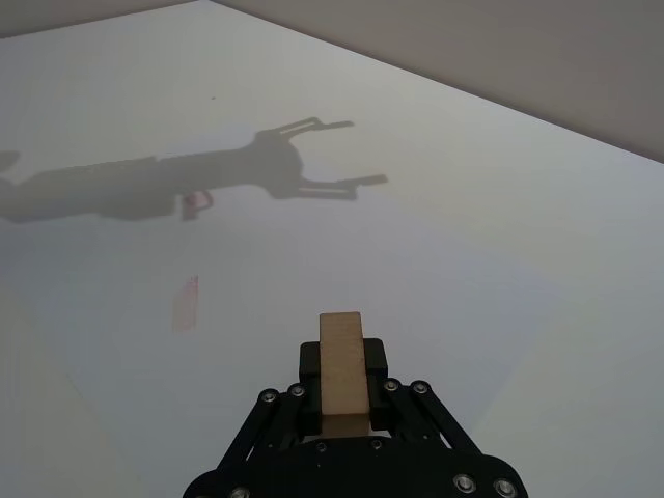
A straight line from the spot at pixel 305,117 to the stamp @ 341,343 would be 10.4 inches long.
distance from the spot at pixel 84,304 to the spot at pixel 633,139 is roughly 16.4 inches
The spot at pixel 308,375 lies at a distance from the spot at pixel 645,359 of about 7.1 inches.
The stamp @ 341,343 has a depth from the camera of 6.2 inches.
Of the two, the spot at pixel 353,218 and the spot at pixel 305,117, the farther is the spot at pixel 305,117.
